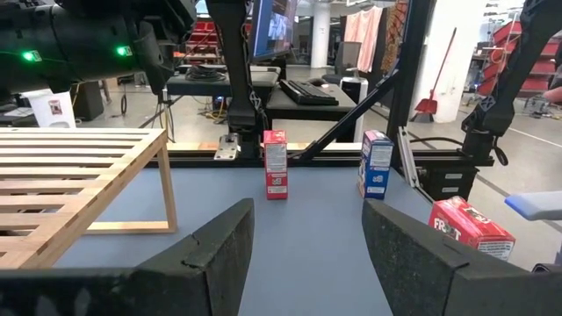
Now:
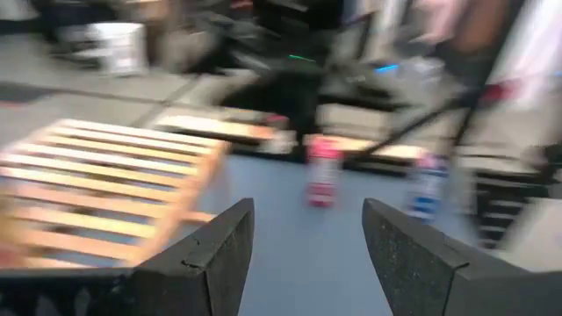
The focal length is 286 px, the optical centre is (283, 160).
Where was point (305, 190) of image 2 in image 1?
[260, 188]
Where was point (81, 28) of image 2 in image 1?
hidden
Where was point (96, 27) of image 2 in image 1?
hidden
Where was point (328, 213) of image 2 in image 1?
[286, 206]
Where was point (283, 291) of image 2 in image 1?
[246, 284]
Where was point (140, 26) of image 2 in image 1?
hidden
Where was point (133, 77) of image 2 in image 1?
hidden
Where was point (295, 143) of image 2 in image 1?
[242, 148]
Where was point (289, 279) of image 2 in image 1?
[252, 271]
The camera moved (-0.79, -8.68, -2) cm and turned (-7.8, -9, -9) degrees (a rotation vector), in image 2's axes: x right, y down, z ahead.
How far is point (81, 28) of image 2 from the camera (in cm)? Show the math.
In image 1: hidden, so can't triangulate
Estimated depth: about 367.1 cm
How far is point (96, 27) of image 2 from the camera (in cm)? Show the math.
In image 1: hidden, so can't triangulate
Estimated depth: about 327.3 cm
